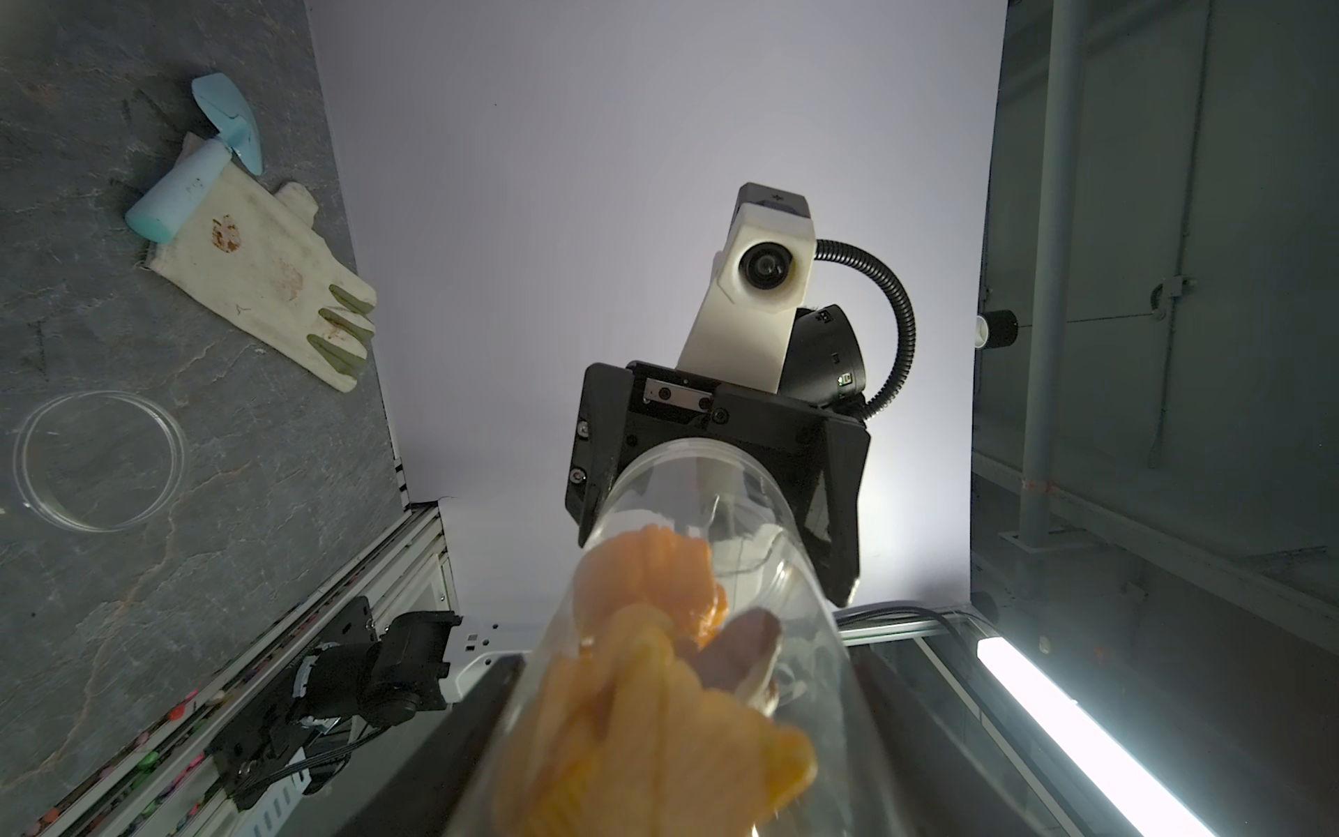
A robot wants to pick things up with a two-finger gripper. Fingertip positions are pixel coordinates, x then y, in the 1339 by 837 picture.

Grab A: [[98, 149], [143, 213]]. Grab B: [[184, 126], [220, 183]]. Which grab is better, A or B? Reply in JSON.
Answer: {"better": "B", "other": "finger_hits_object"}

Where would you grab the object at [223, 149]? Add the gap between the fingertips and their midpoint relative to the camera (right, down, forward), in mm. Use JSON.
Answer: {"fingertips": [[179, 130], [218, 187]], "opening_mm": 41, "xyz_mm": [-388, -193, 383]}

